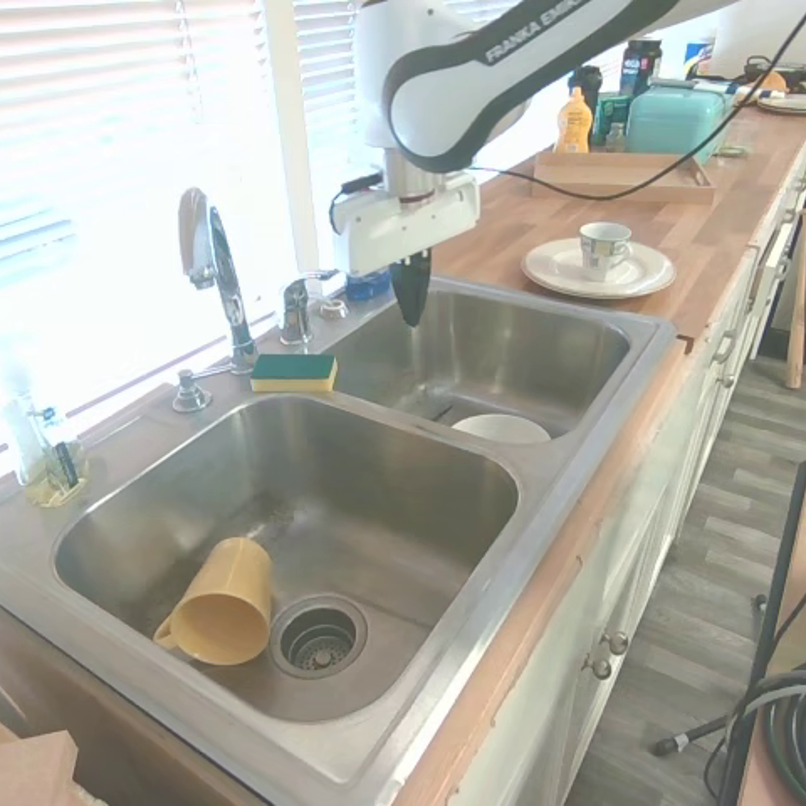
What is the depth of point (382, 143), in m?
0.664
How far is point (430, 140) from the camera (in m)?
0.549
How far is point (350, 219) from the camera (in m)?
0.673
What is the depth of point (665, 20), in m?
0.487
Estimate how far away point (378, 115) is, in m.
0.652
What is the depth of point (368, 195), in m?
0.693
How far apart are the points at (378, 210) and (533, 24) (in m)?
0.252
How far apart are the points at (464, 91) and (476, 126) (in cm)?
2.8
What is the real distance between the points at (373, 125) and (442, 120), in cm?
15.0
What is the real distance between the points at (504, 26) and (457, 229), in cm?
29.8
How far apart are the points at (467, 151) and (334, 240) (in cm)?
19.5
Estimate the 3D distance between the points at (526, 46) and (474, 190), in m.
0.274
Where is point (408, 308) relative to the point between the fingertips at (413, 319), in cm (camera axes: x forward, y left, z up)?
-2.4, 0.6, 1.1
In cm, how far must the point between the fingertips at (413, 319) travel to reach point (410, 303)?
3.6
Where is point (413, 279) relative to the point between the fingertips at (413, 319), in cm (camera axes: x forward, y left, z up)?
-4.4, 0.0, 4.2
